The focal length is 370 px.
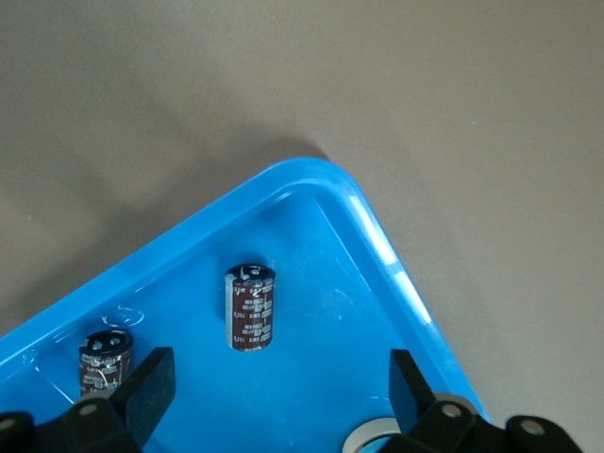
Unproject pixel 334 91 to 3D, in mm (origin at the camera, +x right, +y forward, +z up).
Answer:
(17, 211, 81)

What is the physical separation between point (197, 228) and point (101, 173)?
0.071 meters

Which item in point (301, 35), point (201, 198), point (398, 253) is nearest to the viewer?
point (301, 35)

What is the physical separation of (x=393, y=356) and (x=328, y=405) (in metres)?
0.155

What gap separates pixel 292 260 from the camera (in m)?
0.237

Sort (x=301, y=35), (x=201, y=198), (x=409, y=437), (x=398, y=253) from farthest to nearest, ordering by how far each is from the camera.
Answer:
(x=398, y=253) > (x=201, y=198) > (x=301, y=35) > (x=409, y=437)

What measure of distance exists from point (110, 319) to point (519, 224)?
280 mm

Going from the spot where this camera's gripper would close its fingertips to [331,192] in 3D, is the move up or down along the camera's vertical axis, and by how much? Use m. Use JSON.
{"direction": "up", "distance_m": 0.082}

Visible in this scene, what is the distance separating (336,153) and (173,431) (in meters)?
0.230

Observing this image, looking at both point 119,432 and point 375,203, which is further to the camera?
point 375,203

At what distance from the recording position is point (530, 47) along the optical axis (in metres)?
0.216

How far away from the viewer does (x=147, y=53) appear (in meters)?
0.195

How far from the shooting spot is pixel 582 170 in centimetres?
24.2

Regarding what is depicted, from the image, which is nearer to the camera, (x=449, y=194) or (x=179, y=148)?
(x=179, y=148)

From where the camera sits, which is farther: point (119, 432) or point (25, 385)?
point (25, 385)

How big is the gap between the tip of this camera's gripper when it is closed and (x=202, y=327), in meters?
0.099

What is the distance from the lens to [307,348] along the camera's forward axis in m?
0.257

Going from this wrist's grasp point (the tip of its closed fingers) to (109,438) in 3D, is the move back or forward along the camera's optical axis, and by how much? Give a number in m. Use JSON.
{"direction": "back", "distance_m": 0.079}

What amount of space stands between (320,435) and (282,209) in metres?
0.183

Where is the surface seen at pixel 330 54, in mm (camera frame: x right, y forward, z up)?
(15, 205, 99)

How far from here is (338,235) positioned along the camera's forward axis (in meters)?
0.234

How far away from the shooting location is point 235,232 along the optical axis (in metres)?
0.227

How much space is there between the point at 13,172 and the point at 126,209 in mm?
63

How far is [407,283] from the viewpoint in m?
0.214

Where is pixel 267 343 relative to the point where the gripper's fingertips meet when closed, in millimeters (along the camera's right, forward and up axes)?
(-13, 60, -7)

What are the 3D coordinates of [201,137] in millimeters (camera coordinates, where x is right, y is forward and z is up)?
(-60, 211, 54)

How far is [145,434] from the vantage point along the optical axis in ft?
0.406
